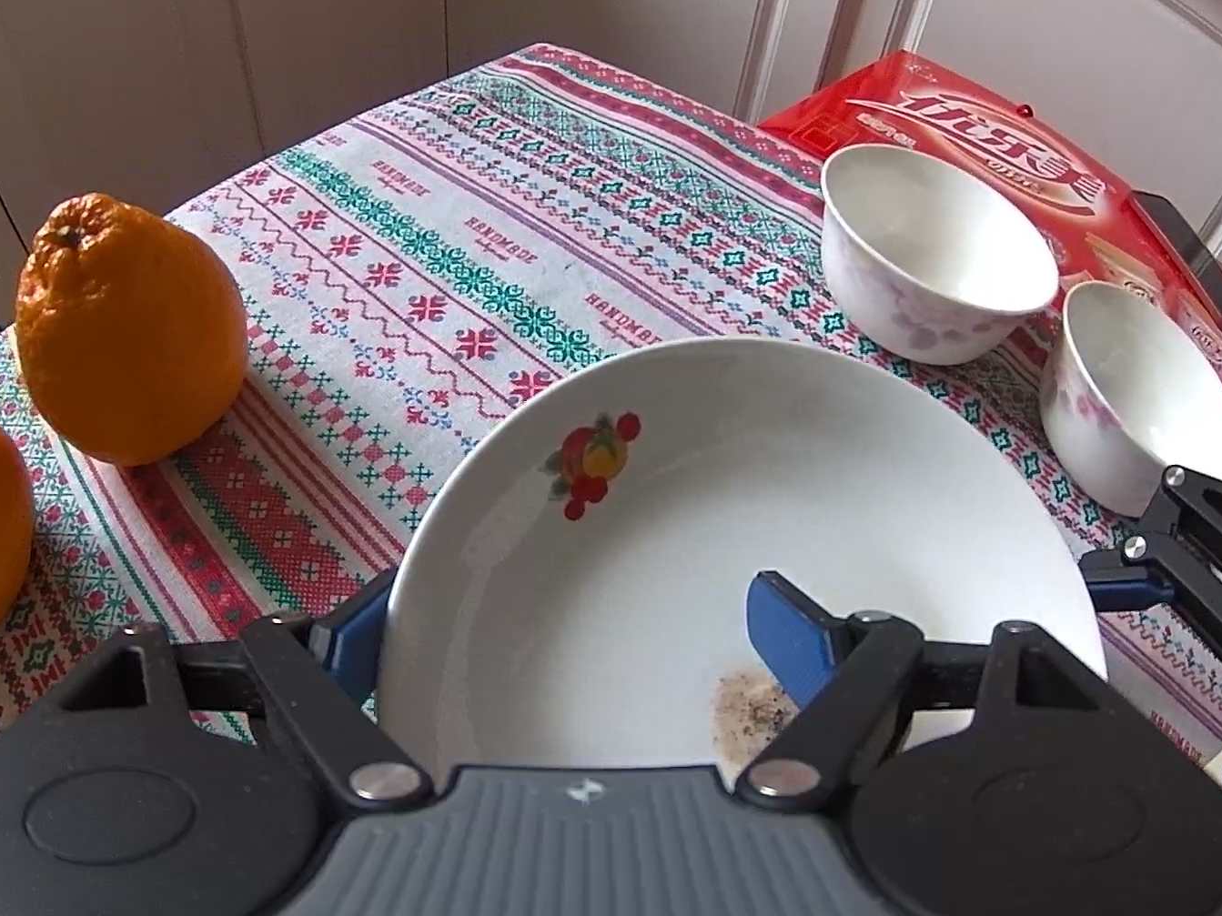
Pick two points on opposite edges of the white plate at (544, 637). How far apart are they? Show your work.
True size ≈ 8.5 cm
Opposite edges: (652, 347), (742, 684)
Size in pixels = √((742 - 652)² + (684 - 347)²) = 349 px
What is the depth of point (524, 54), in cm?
40.6
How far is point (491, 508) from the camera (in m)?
0.15
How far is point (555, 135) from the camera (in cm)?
34.5
